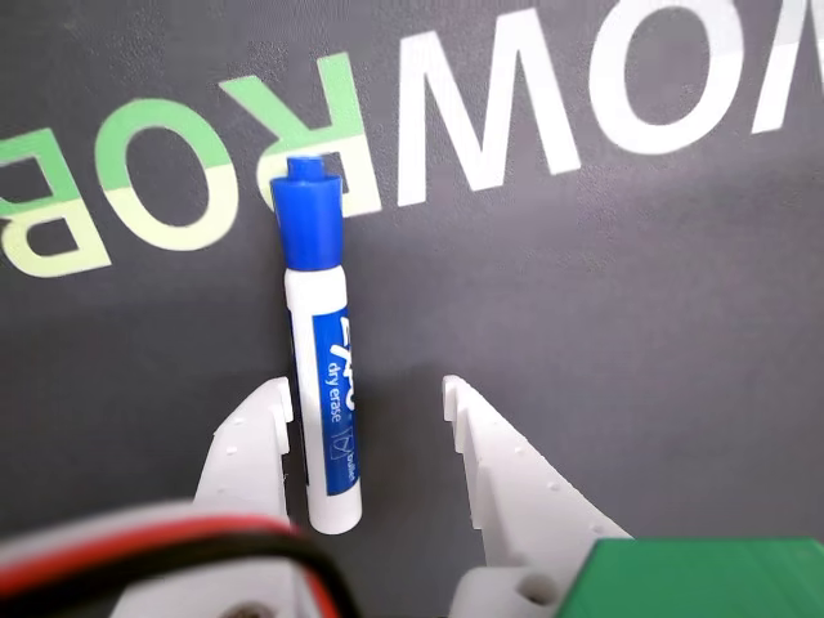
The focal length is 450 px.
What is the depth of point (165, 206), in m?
0.13
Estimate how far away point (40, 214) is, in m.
0.13
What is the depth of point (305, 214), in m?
0.11
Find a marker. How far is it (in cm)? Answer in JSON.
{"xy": [307, 196], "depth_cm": 11.1}
